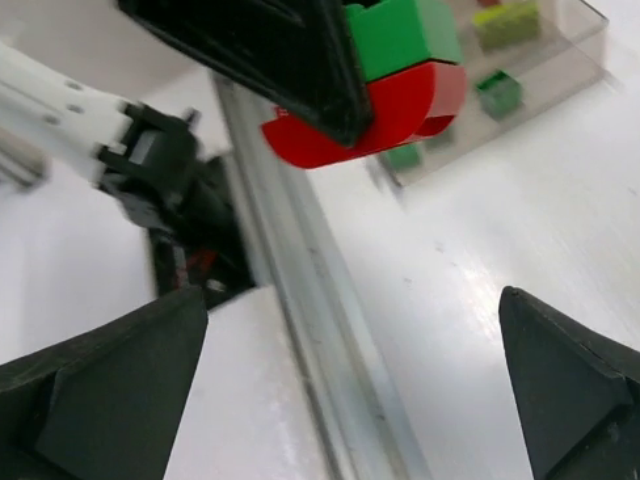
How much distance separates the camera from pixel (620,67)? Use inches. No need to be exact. around 18 inches
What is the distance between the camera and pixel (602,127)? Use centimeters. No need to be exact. around 43 centimeters
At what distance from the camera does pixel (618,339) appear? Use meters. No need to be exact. around 0.34 meters
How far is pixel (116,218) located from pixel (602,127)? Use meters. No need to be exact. around 0.55 meters
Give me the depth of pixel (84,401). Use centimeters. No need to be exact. around 9 centimeters
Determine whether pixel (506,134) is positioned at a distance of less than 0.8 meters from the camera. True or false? true
